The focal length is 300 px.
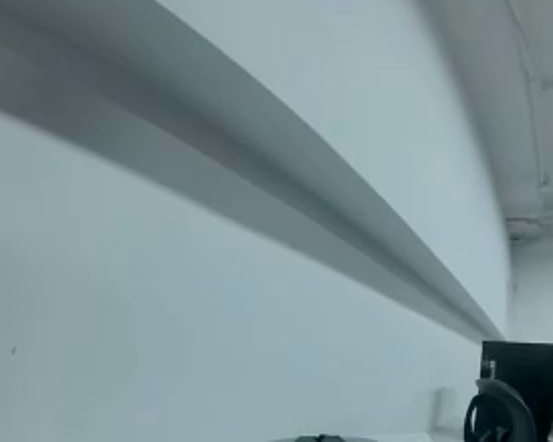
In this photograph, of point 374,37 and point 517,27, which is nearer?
point 374,37

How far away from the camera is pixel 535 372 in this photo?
887mm

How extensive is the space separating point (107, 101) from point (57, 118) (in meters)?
0.08

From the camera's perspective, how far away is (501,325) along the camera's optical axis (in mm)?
2302

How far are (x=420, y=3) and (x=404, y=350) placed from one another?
182.8 cm

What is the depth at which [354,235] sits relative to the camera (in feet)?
2.89

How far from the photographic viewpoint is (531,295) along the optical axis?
3.27 meters

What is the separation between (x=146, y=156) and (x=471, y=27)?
89.07 inches

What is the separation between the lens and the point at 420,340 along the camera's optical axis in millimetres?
1163

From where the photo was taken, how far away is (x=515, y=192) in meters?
2.95

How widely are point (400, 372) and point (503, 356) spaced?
1.795 ft

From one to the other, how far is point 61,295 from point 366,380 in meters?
0.81

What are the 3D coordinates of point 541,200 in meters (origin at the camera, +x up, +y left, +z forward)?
(0.372, -3.104, 2.865)

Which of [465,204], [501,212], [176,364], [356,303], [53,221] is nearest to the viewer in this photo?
[53,221]

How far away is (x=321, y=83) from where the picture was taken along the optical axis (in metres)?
0.59

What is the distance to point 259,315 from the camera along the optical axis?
0.58 meters

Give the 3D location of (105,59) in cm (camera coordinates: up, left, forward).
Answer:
(26.2, 27.2, 45.1)

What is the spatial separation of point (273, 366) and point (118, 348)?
0.31m

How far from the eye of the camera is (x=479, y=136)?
2.23 metres

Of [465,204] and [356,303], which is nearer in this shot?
[356,303]

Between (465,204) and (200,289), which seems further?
(465,204)

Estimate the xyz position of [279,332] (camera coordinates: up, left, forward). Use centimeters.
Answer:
(-23.2, -0.3, 61.3)

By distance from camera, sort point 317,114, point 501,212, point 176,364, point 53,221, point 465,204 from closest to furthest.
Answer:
1. point 53,221
2. point 176,364
3. point 317,114
4. point 465,204
5. point 501,212
